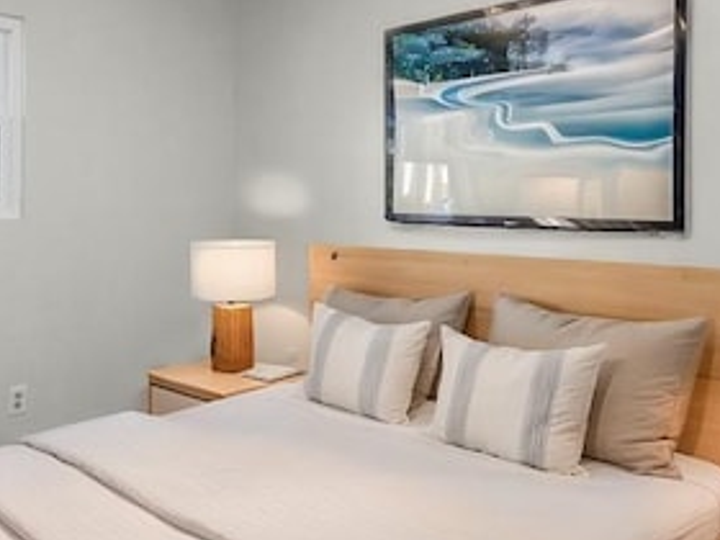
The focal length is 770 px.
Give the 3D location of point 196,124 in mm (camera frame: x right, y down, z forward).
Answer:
(-886, -785, 3977)

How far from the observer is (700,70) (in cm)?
265

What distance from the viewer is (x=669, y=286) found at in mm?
2727

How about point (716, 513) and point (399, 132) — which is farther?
point (399, 132)

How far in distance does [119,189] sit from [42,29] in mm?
853

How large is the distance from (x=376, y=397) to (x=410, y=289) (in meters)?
0.64

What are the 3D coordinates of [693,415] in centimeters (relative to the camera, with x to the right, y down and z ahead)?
(103, 44, 272)

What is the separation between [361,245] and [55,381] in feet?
5.11

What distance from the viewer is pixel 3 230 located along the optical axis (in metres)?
3.24

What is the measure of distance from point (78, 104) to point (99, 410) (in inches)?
58.4

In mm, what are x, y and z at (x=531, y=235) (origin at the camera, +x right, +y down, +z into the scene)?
(626, -150, 3071)

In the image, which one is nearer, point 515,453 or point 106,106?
point 515,453

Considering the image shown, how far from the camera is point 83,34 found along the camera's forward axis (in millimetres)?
3436

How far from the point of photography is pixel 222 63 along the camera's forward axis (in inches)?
160

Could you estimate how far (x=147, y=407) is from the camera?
3.63m

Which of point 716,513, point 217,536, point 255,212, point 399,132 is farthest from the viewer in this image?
point 255,212

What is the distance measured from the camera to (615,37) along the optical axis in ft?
9.08

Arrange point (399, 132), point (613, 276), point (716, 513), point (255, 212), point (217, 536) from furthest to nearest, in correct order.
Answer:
point (255, 212), point (399, 132), point (613, 276), point (716, 513), point (217, 536)

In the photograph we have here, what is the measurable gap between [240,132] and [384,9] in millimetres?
1132

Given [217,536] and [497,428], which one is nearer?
[217,536]

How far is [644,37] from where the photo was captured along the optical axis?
8.90ft

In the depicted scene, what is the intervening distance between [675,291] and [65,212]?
2527mm

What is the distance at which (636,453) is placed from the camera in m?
2.46
